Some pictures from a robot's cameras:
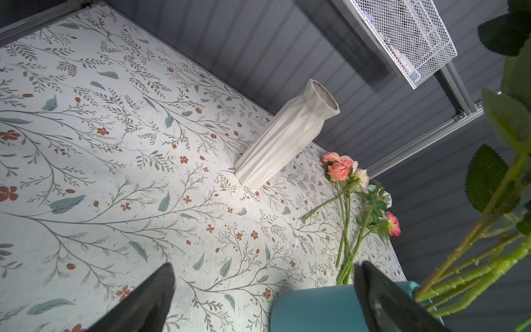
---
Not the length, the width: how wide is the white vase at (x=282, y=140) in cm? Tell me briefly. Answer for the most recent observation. 7 centimetres, roughly.
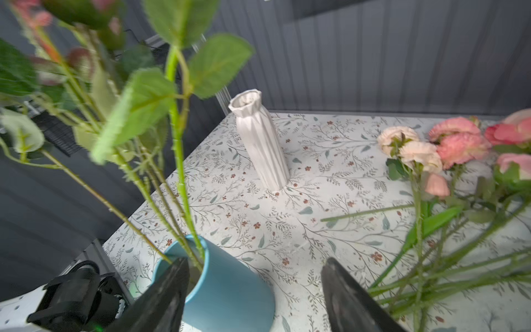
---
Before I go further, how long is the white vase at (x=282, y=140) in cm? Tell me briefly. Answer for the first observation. It's about 25 centimetres long.
